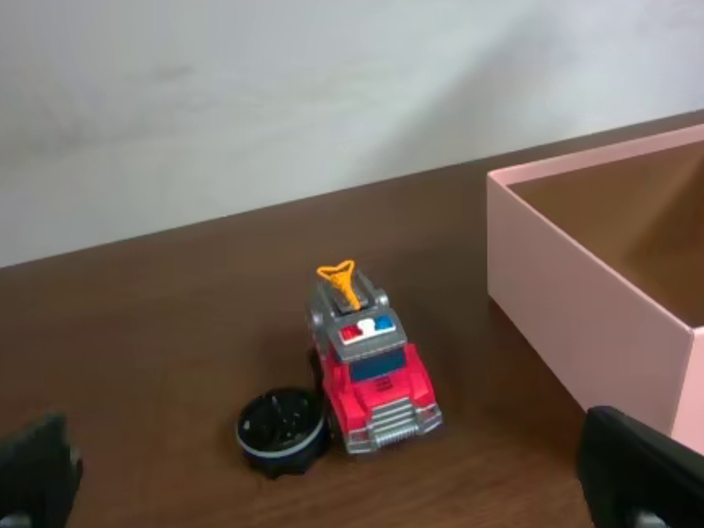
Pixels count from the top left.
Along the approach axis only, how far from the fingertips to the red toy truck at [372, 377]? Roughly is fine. 16 centimeters.
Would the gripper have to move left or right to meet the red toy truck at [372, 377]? Right.
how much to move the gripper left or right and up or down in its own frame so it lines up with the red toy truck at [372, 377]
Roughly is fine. Right 2 centimeters, down 12 centimeters.
